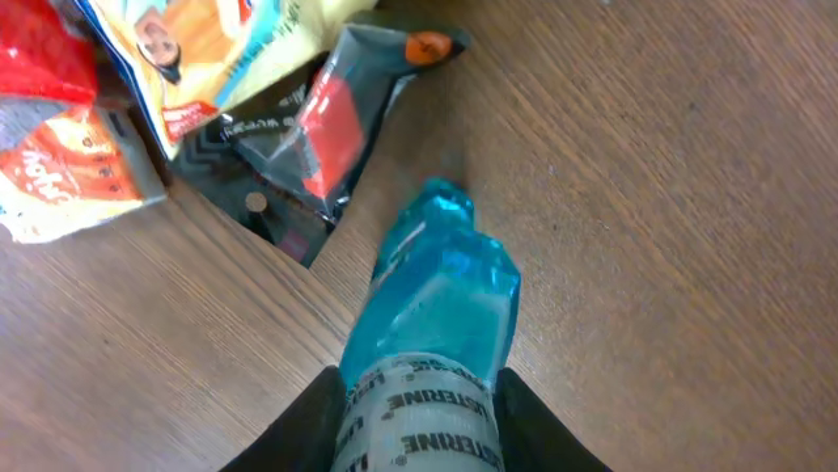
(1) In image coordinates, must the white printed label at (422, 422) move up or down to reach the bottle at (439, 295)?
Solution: Up.
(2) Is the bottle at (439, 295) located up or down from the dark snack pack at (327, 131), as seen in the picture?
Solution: Down.
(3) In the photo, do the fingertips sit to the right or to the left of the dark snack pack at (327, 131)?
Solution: Right.
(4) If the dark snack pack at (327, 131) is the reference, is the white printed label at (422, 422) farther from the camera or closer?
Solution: Closer.
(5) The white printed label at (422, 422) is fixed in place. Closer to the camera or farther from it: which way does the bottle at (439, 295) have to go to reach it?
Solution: Closer.
